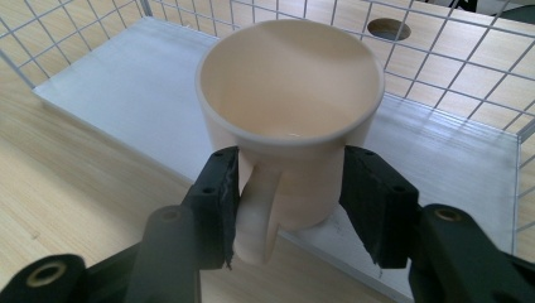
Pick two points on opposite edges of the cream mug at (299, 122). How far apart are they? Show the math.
Real span ≈ 12.6 cm
Edge pixels: (275, 20), (323, 219)
Span in the image = sqrt((323 - 275)^2 + (219 - 20)^2) = 205 px
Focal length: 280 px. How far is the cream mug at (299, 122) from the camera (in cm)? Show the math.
Depth = focal length * real span / span in the image = 280 * 12.6 / 205 = 17.2 cm
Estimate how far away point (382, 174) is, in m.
0.079
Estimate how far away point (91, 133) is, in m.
0.244
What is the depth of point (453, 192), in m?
0.182
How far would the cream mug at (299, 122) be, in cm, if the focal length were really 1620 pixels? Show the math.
Depth = focal length * real span / span in the image = 1620 * 12.6 / 205 = 99.6 cm
